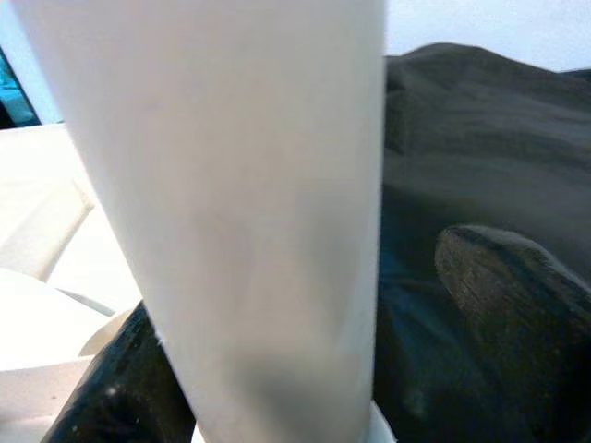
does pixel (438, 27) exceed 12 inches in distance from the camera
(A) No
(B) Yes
B
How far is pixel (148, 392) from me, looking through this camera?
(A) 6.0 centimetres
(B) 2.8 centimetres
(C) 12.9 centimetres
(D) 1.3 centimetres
A
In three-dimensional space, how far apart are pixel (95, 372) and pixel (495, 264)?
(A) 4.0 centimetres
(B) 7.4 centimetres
B
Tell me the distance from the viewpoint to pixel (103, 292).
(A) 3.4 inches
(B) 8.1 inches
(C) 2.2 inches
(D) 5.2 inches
B
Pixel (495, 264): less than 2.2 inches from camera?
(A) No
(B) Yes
A
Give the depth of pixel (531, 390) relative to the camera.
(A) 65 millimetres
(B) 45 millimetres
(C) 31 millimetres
A
